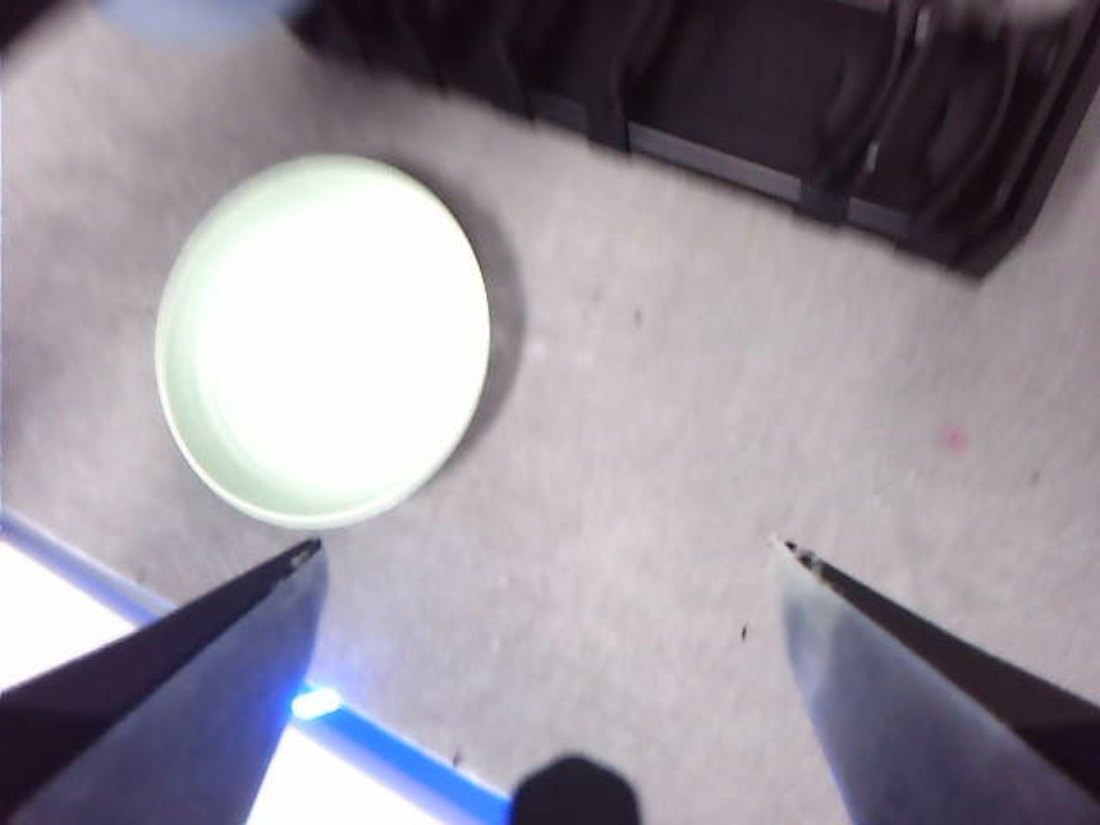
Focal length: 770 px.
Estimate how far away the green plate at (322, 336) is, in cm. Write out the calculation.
True size ~ 21.6 cm
Opposite edges: (323, 155), (323, 528)
Apparent size = 528 - 155 = 373 px
Distance from the camera = focal length * true size / apparent size = 770 * 21.6 / 373 = 44.6 cm
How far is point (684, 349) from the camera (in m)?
0.394
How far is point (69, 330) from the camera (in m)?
0.493
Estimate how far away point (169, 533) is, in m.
0.461
